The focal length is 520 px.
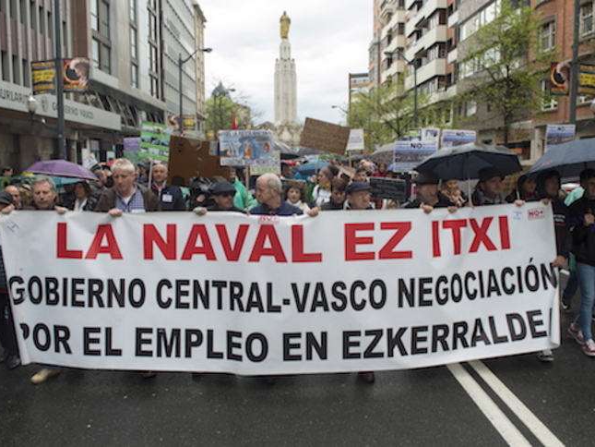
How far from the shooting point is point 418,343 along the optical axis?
4286mm

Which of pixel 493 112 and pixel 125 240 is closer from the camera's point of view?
pixel 125 240

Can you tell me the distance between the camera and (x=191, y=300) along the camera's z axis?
167 inches

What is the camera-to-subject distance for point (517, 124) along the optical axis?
3322cm

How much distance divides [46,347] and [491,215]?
3970 mm

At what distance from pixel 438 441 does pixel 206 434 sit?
1.53 m

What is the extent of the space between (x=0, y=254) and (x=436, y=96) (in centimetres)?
4701

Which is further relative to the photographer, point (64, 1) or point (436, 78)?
point (436, 78)

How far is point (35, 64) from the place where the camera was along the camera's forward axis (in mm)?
18178

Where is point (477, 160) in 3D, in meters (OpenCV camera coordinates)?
(1.88, -0.66, 5.47)

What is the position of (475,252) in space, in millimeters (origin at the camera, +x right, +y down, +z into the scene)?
(1550, 253, 4550)

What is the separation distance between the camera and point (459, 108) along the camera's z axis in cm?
4193

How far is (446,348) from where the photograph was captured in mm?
4349

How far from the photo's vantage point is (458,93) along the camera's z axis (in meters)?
28.3

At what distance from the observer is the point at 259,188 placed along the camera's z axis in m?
4.65

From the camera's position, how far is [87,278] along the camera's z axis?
4.30 metres

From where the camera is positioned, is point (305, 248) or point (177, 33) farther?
point (177, 33)

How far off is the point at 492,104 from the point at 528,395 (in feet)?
86.1

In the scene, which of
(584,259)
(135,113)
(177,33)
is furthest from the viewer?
(177,33)

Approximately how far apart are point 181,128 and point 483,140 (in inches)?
942

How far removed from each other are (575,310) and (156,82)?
54054 millimetres

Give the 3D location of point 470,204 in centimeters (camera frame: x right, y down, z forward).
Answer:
(155, -17, 469)

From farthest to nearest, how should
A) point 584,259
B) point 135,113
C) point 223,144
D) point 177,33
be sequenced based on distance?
point 177,33 > point 135,113 > point 223,144 > point 584,259
